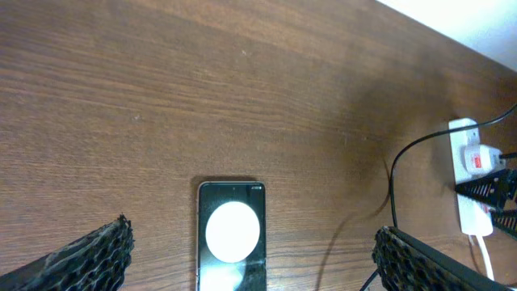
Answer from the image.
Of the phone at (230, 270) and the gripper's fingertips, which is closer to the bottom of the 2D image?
The phone at (230, 270).

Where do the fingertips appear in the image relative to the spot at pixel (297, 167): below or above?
Below.

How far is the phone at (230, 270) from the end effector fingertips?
17.5 centimetres.

